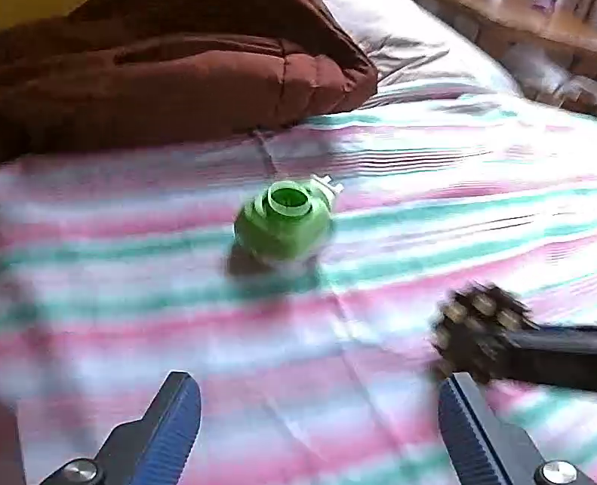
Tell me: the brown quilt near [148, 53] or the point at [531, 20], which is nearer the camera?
the brown quilt near [148, 53]
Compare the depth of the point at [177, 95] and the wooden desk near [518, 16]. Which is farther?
the wooden desk near [518, 16]
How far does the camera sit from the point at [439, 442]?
23.6cm
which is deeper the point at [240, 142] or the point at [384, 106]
the point at [384, 106]
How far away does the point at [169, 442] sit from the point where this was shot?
9.3cm
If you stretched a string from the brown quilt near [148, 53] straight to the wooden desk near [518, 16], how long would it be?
86.5cm
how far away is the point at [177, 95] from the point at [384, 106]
23.2cm
